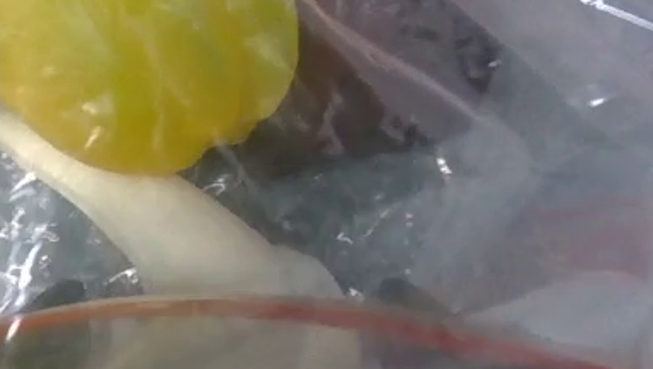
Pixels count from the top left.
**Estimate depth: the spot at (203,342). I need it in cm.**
15.0cm

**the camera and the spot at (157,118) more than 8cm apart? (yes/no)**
yes

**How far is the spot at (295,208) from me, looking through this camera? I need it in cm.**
16.8cm

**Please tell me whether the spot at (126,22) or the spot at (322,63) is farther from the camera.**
the spot at (322,63)

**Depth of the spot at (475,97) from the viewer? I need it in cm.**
17.5cm

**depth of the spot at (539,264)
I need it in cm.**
18.4cm

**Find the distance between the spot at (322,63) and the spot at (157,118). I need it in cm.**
5.4cm

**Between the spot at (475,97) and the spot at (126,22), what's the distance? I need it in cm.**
9.0cm

